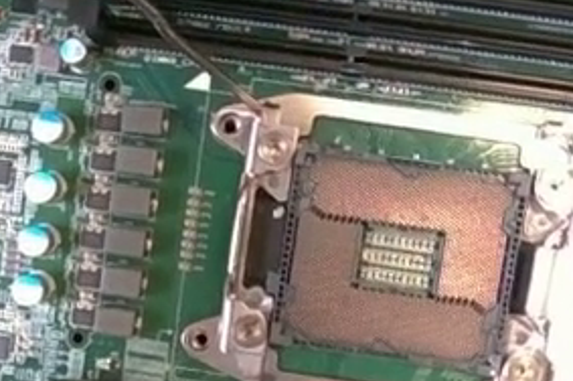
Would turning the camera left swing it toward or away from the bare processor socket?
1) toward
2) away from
2
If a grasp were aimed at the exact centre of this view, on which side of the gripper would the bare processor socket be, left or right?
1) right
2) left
1
